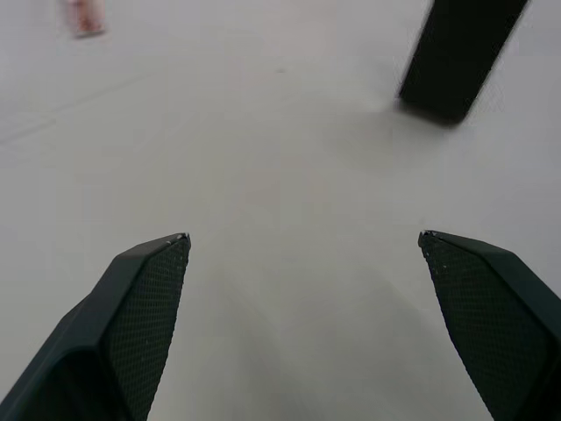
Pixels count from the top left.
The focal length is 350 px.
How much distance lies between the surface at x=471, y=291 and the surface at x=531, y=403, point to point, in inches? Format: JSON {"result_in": 0.9}
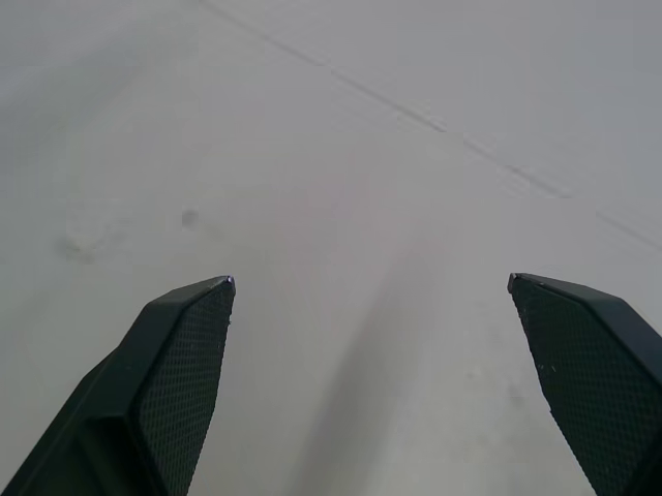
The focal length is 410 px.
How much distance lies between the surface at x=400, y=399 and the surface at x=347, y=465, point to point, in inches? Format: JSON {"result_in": 1.3}
